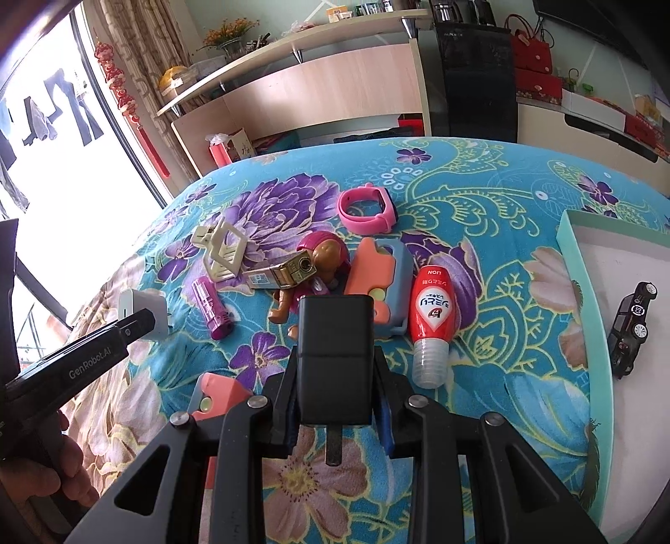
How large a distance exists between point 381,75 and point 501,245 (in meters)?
1.274

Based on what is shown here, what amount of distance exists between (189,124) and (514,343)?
1.611 metres

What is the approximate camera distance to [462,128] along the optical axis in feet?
2.906

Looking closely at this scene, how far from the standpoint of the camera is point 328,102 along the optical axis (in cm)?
113.7

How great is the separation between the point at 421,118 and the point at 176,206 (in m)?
1.265

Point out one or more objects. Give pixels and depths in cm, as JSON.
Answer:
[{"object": "black charger", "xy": [335, 360], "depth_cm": 8.8}, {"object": "red tube", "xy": [434, 310], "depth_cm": 13.4}]

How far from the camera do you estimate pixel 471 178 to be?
0.221m

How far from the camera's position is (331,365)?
8.8 cm

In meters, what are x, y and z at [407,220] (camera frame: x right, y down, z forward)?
(0.063, -0.058, 0.210)

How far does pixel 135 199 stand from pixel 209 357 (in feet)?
5.731

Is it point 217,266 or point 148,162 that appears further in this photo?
point 148,162

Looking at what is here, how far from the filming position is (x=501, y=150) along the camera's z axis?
241 mm

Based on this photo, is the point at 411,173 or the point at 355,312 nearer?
the point at 355,312

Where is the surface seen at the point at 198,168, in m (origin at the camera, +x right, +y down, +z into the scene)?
(-0.764, -0.674, 1.195)

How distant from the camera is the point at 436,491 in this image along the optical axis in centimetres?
4.0

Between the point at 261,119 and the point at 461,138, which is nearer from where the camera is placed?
the point at 461,138

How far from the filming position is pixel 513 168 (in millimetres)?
215

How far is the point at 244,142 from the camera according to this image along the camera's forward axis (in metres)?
1.201
